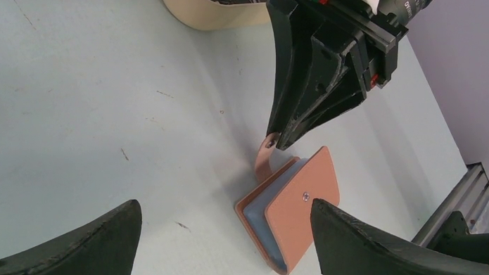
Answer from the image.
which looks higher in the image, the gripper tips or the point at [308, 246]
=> In the image, the gripper tips appear higher than the point at [308, 246].
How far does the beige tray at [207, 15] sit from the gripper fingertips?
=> About 8.0 inches from the beige tray.
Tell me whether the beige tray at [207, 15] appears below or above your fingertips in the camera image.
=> In the camera image, the beige tray at [207, 15] is above the fingertips.
